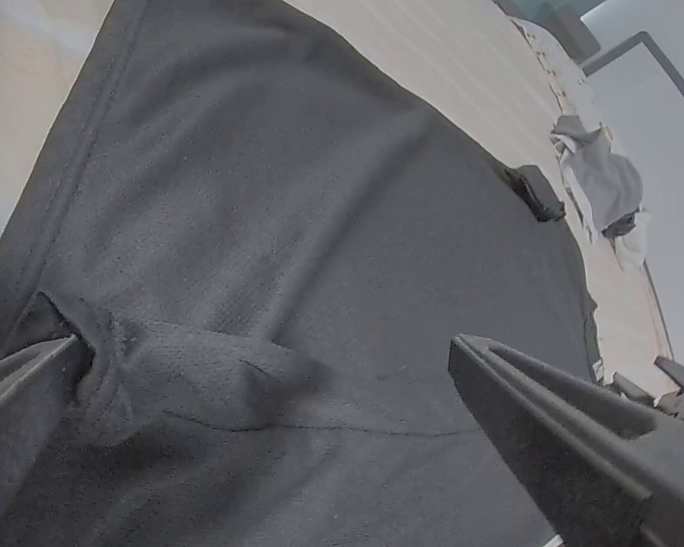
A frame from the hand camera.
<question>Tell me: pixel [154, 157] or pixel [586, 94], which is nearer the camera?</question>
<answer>Pixel [154, 157].</answer>
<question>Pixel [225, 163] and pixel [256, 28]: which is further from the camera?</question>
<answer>The more distant is pixel [256, 28].</answer>
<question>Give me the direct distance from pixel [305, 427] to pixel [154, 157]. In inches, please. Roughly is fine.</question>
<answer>Around 5 inches.</answer>
